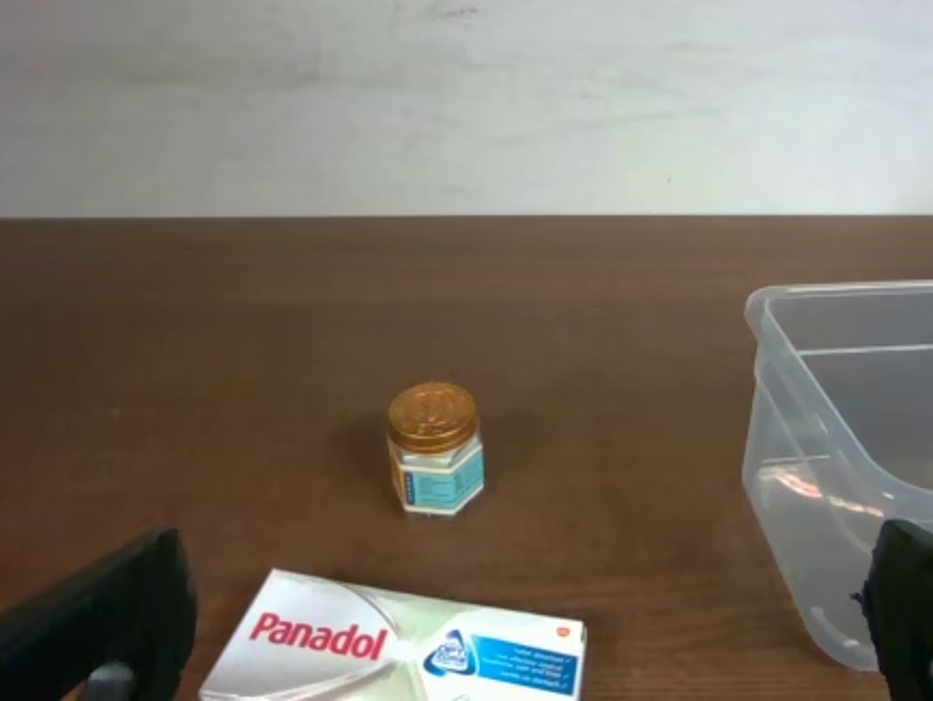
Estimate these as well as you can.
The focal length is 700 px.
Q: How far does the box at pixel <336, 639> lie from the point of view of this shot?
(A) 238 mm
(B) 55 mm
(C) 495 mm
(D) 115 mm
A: (A) 238 mm
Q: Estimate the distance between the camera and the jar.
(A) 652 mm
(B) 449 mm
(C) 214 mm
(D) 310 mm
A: (D) 310 mm
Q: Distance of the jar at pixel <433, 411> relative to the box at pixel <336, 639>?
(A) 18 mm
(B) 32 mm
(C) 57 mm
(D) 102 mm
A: (D) 102 mm
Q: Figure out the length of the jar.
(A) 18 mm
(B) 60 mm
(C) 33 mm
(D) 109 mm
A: (B) 60 mm
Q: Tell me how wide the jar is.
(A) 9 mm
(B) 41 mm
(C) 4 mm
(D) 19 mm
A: (B) 41 mm
